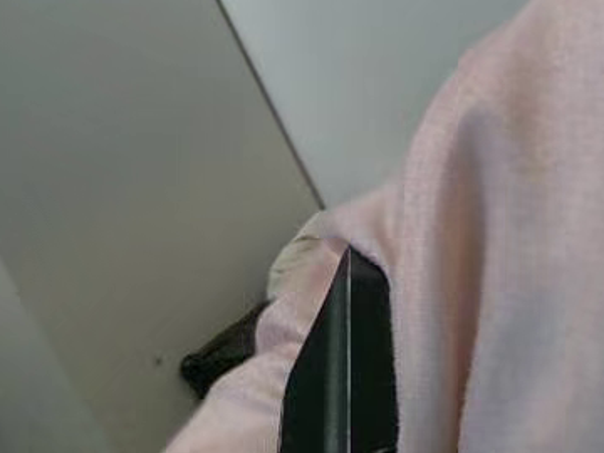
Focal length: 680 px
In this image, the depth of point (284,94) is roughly 43 inches.
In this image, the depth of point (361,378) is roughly 3 inches.
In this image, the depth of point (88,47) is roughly 36 inches.
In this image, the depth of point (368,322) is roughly 3 inches.
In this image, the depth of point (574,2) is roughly 3 inches.
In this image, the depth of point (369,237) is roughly 4 inches.
